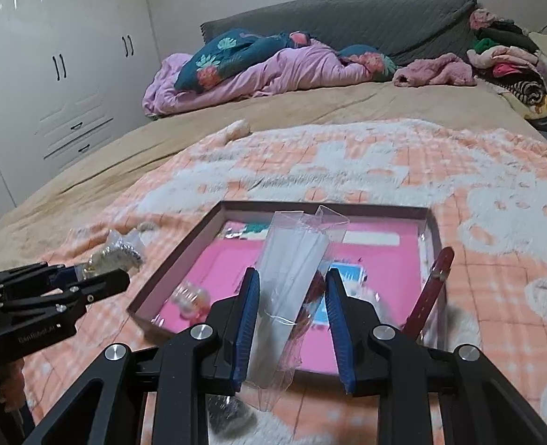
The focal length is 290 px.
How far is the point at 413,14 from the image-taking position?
1.36 metres

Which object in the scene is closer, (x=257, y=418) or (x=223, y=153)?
(x=257, y=418)

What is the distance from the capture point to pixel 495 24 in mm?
1034

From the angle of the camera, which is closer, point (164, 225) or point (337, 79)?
point (164, 225)

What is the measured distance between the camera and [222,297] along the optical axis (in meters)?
0.32

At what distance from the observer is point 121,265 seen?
7.66 inches

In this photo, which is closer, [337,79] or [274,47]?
[337,79]

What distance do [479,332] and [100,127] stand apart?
2703mm

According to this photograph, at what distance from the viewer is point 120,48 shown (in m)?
2.05

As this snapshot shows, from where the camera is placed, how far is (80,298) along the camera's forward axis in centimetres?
15.5

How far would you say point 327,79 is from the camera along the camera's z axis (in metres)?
1.32

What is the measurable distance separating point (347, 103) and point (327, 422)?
1011mm

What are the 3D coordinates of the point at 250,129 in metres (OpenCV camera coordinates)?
(-0.081, -0.313, 0.935)

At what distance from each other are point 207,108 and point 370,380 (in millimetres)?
1629

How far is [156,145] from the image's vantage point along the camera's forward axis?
3.462 ft

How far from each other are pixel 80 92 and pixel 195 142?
5.908ft

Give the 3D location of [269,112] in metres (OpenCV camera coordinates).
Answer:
(-0.021, -0.433, 1.084)
